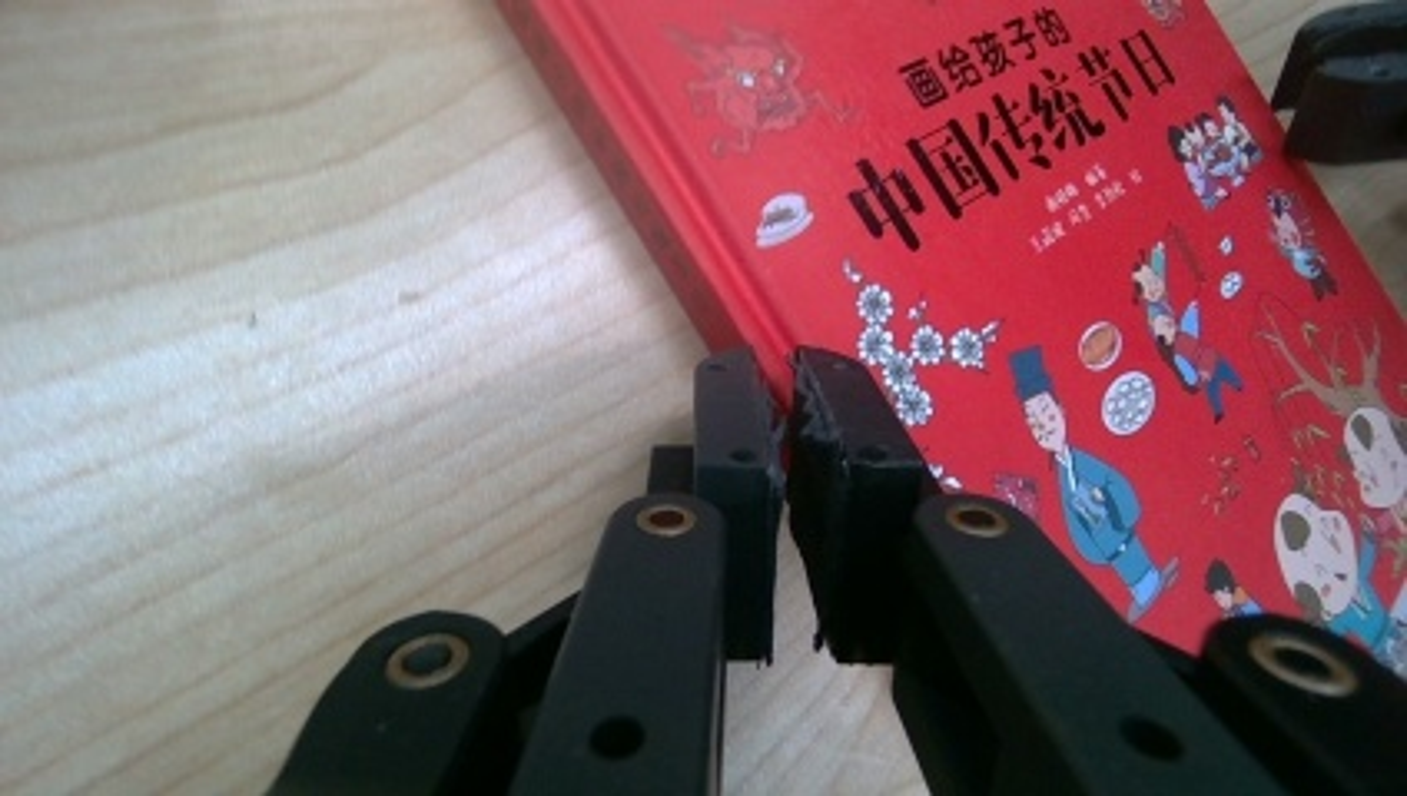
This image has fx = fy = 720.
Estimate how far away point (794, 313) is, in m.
0.104
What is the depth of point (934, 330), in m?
0.118
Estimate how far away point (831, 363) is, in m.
0.097
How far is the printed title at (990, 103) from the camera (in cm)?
14.3
